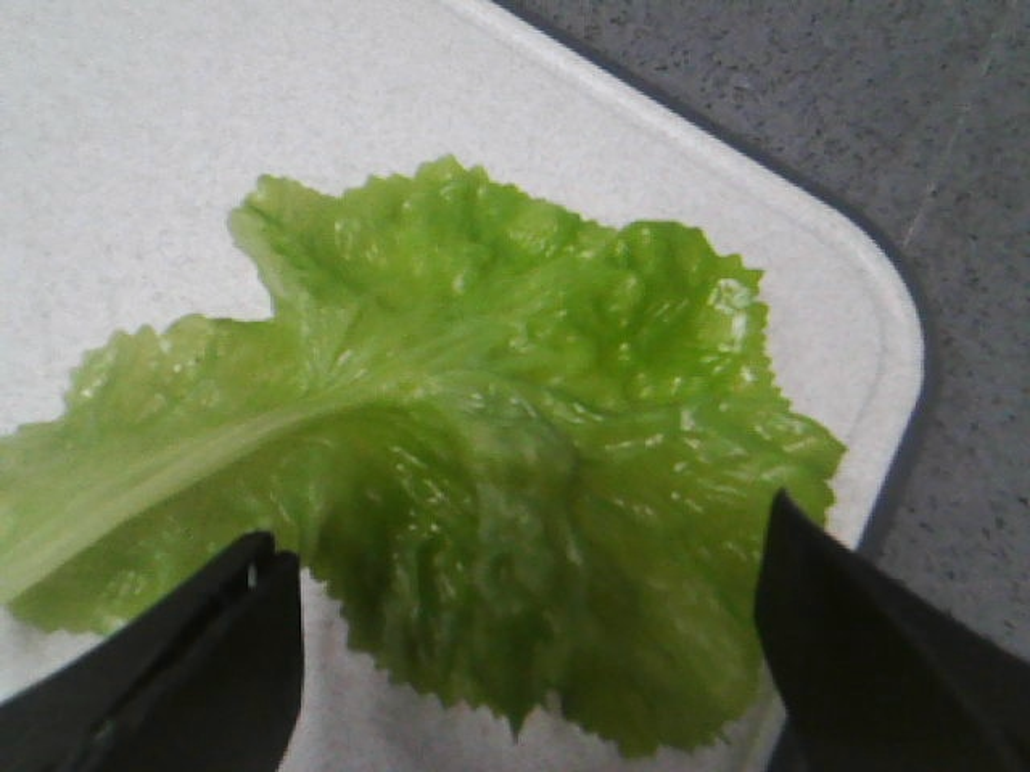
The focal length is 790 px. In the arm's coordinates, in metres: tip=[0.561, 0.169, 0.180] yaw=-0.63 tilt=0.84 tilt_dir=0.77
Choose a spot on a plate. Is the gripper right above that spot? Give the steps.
Plate: at (148, 108)
Going straight down, the gripper lands at: (513, 604)
Gap right in the picture ~ -0.078 m
Gap up in the picture ~ 0.110 m
Picture right, in the arm's axes = (cos(yaw), sin(yaw)) = (cos(-0.63), sin(-0.63)) = (0.808, -0.589)
Picture up, in the arm's axes = (-sin(yaw), cos(yaw)) = (0.589, 0.808)
Move = gap right * picture right + gap up * picture up = -0.078 * (0.808, -0.589) + 0.110 * (0.589, 0.808) = (0.002, 0.135) m
Target = tip + move = (0.561, 0.169) + (0.002, 0.135) = (0.563, 0.304) m
Length of the move = sqrt(0.002**2 + 0.135**2) = 0.135 m
Lined up (within 0.02 m)? 0.135 >= 0.02, so no
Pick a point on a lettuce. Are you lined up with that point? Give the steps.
Lettuce: at (506, 414)
Going straight down, the gripper lands at: (513, 604)
Gap right in the picture ~ -0.001 m
Gap up in the picture ~ 0.032 m
Picture right, in the arm's axes = (cos(yaw), sin(yaw)) = (cos(-0.63), sin(-0.63)) = (0.808, -0.589)
Picture up, in the arm's axes = (-sin(yaw), cos(yaw)) = (0.589, 0.808)
Move = gap right * picture right + gap up * picture up = -0.001 * (0.808, -0.589) + 0.032 * (0.589, 0.808) = (0.018, 0.026) m
Target = tip + move = (0.561, 0.169) + (0.018, 0.026) = (0.579, 0.195) m
Length of the move = sqrt(0.018**2 + 0.026**2) = 0.032 m
Lined up (within 0.02 m)? 0.032 >= 0.02, so no
